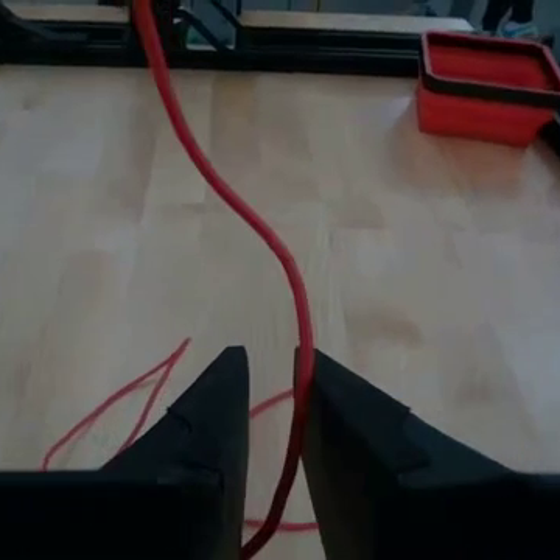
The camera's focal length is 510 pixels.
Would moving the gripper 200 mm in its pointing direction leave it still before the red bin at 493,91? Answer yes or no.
Yes.
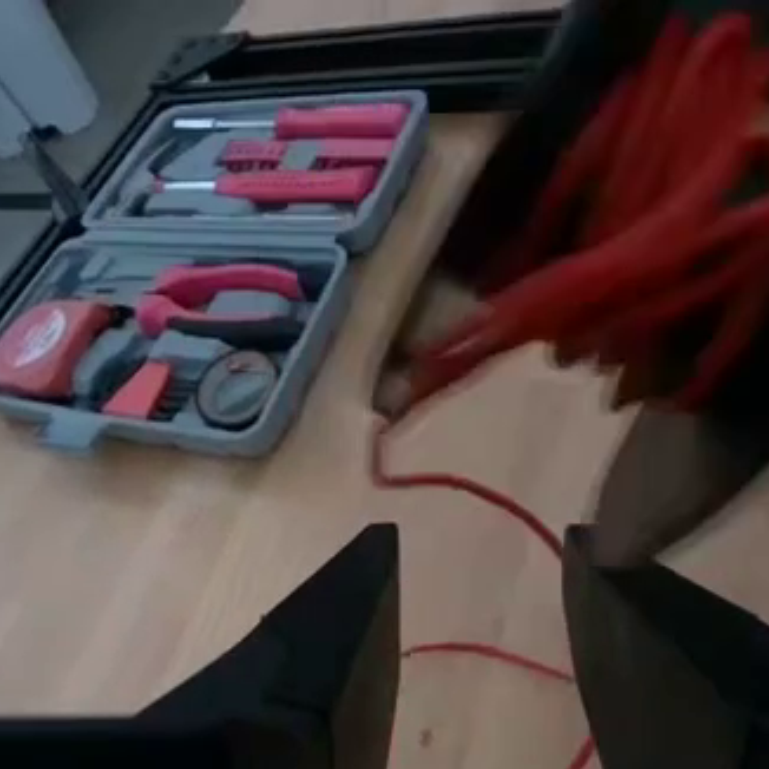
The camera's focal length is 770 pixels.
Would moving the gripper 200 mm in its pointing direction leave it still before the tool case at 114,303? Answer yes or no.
Yes.
